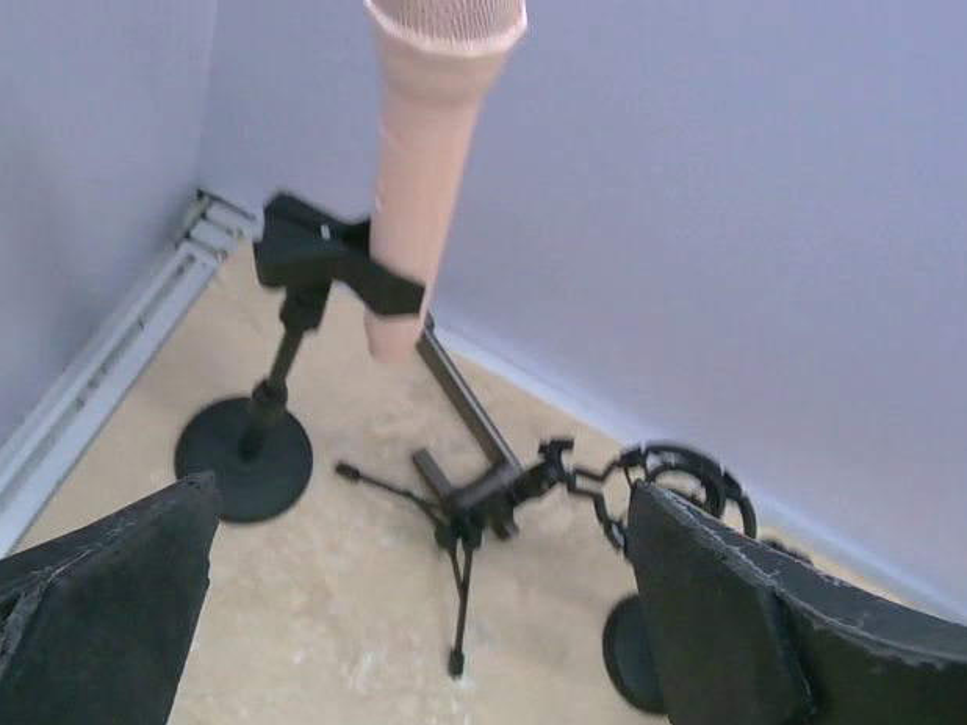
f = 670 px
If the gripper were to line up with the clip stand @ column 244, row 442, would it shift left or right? The clip stand @ column 244, row 442? left.
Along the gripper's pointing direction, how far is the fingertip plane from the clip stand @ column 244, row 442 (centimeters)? 23.4 centimeters forward.
